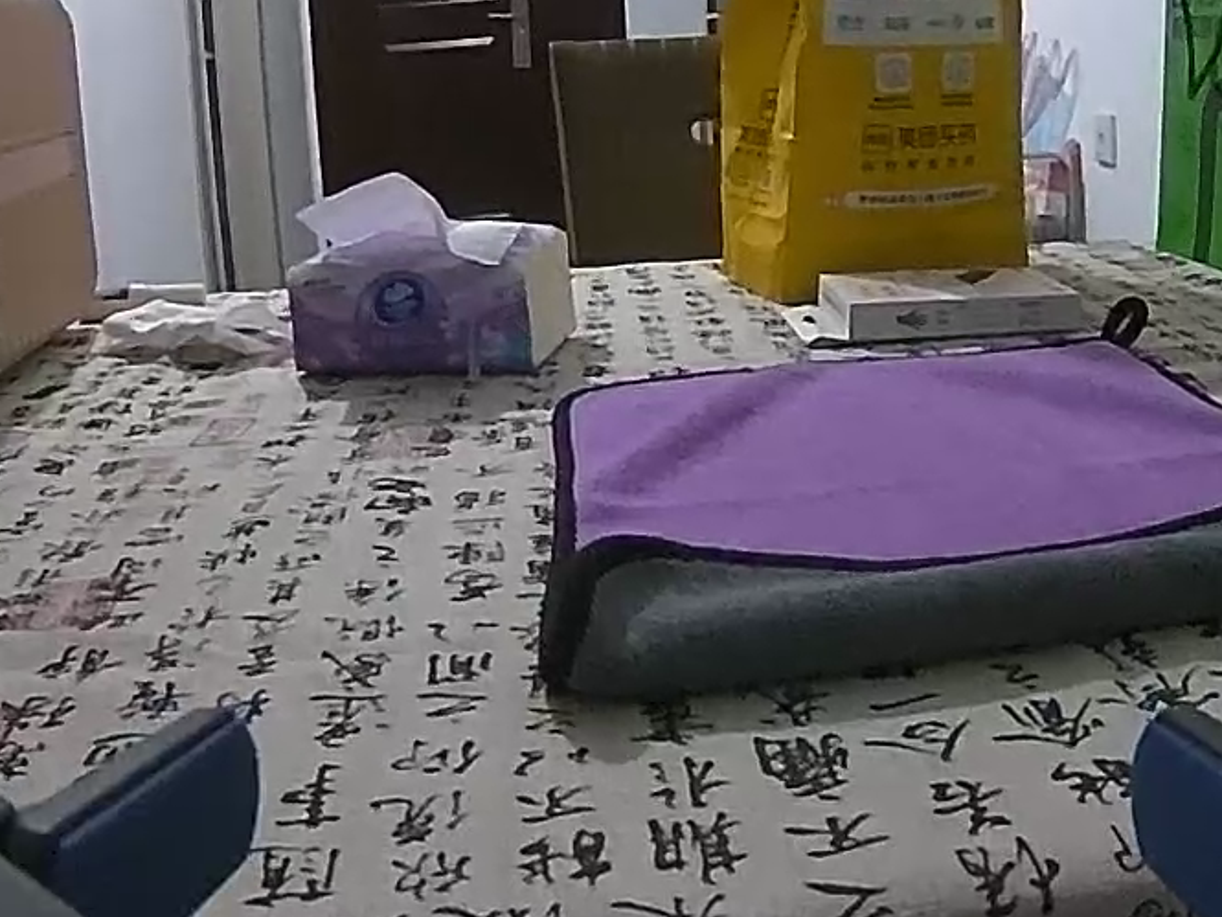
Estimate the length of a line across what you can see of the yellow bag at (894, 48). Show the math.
Physical size: about 19.2 cm
Edge pixels: (720, 53), (1018, 46)
Size in the image = sqrt((1018 - 720)^2 + (53 - 46)^2) = 298 px
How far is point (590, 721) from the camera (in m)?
0.338
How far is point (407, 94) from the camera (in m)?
4.866
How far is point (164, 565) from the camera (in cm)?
45.1
